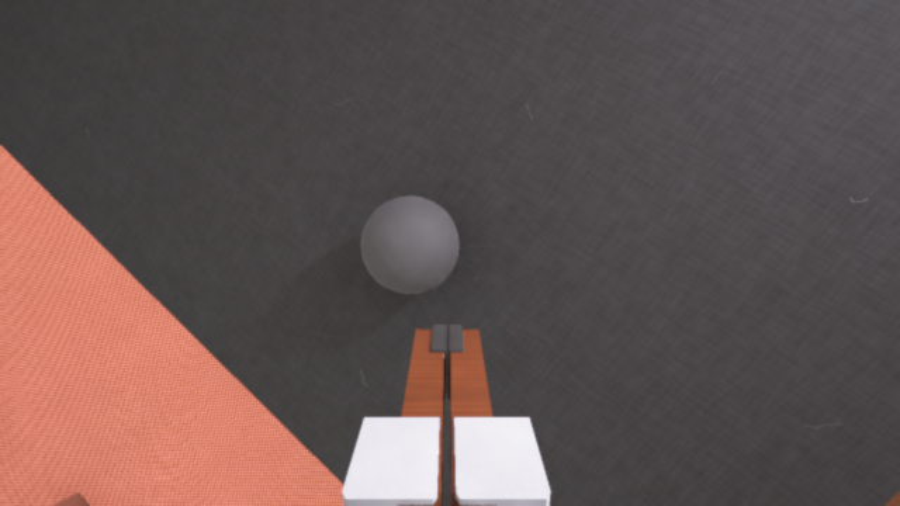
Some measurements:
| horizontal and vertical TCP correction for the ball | 2 centimeters to the left and 3 centimeters up |
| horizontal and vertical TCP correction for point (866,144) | 24 centimeters to the right and 9 centimeters up |
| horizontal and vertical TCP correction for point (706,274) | 17 centimeters to the right and 1 centimeter up |
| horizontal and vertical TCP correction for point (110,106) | 35 centimeters to the left and 12 centimeters up |
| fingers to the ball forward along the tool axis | 6 centimeters |
